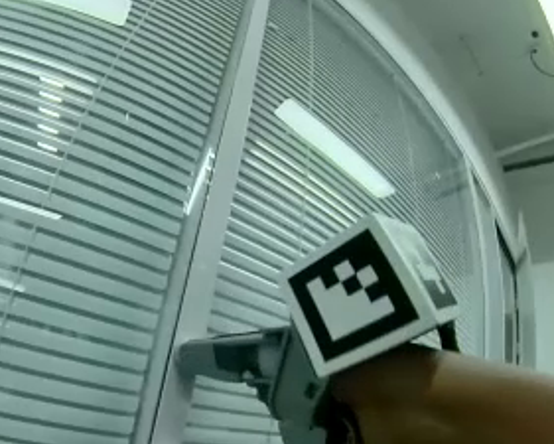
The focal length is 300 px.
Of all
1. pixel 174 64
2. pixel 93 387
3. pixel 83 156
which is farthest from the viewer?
pixel 174 64

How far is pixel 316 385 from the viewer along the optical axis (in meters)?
0.143

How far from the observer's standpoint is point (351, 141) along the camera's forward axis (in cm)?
65.6

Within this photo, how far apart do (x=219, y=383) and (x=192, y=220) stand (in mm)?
191

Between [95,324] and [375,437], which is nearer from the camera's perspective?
[375,437]

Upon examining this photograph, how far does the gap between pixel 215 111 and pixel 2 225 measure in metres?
0.310

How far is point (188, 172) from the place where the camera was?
1.218 feet

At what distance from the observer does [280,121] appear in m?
0.522

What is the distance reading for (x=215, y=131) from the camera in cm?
40.5

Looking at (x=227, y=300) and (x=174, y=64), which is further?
(x=174, y=64)

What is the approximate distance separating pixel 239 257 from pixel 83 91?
282 mm

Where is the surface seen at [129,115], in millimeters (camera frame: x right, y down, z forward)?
(-172, -141, 350)

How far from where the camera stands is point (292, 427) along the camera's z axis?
0.159 m

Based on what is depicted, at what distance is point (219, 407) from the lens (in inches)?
11.11

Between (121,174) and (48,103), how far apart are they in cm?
12.4

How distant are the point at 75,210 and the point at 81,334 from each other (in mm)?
129

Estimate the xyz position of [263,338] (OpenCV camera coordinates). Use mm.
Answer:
(-7, 73, 181)

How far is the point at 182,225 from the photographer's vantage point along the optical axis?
0.333m

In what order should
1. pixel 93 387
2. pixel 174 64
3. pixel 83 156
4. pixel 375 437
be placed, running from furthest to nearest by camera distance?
pixel 174 64
pixel 83 156
pixel 93 387
pixel 375 437

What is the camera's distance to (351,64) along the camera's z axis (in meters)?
0.818

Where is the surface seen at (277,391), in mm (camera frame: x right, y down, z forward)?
(4, 95, 153)

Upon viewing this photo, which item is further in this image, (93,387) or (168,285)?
(168,285)

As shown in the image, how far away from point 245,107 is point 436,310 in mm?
391
